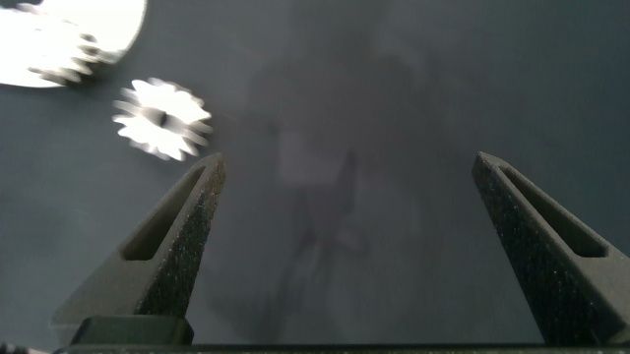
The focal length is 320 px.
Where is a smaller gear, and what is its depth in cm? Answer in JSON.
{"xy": [164, 129], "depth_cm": 20.7}
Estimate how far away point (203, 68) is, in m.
0.231
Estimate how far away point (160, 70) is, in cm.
22.5
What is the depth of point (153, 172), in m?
0.237
